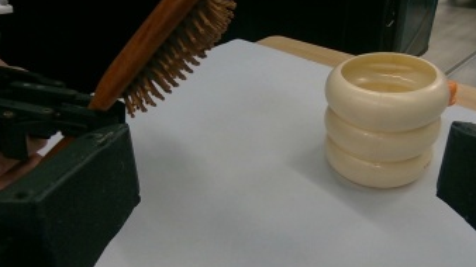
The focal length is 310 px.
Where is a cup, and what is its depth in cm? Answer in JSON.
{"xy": [382, 118], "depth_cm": 23.9}
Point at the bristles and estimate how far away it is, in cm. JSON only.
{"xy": [179, 55], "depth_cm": 20.1}
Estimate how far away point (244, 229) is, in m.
0.265
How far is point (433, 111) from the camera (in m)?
0.237
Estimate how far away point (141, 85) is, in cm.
20.4
